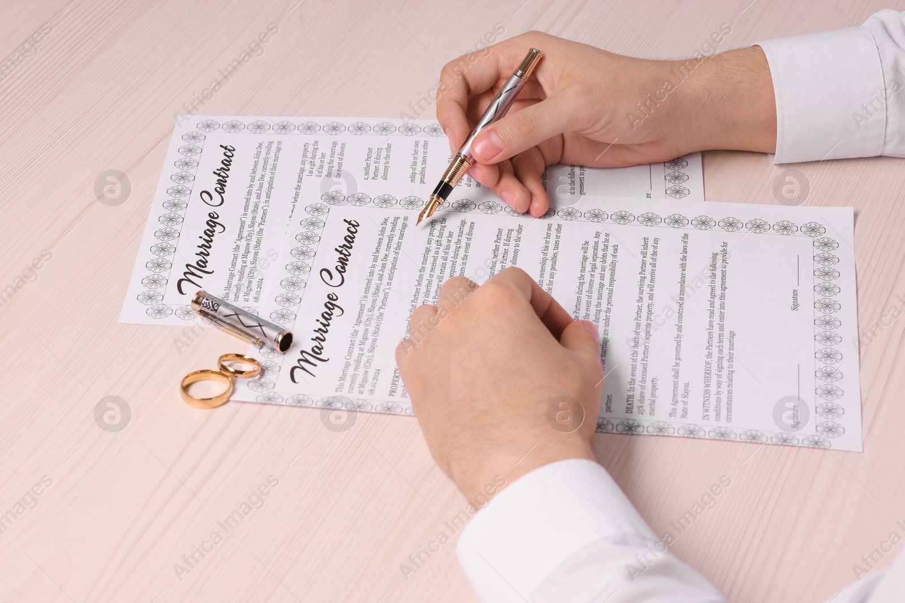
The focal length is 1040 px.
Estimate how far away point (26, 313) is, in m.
0.542
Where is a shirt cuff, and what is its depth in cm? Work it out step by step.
Location: (826, 95)
Endpoints: (823, 31), (829, 158)
Apparent span = √((829 − 823)² + (158 − 31)²) = 127 px
Real span ≈ 6.8 cm
Distance = focal length × real span ÷ apparent span = 1040 × 6.8 ÷ 127 = 55.7 cm
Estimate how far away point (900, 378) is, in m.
0.484
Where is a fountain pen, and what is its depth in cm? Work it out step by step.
Location: (484, 122)
Endpoints: (417, 223), (537, 50)
Apparent span = √((537 − 417)² + (223 − 50)²) = 211 px
Real span ≈ 11.4 cm
Distance = focal length × real span ÷ apparent span = 1040 × 11.4 ÷ 211 = 56.2 cm
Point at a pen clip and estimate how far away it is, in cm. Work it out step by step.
Location: (232, 329)
Endpoints: (198, 312), (263, 345)
Apparent span = √((263 − 198)² + (345 − 312)²) = 73 px
Real span ≈ 3.6 cm
Distance = focal length × real span ÷ apparent span = 1040 × 3.6 ÷ 73 = 51.3 cm
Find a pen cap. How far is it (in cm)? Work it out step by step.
Location: (242, 322)
Endpoints: (192, 298), (292, 345)
Apparent span = √((292 − 192)² + (345 − 298)²) = 110 px
Real span ≈ 5.5 cm
Distance = focal length × real span ÷ apparent span = 1040 × 5.5 ÷ 110 = 52.0 cm
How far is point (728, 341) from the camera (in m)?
0.499
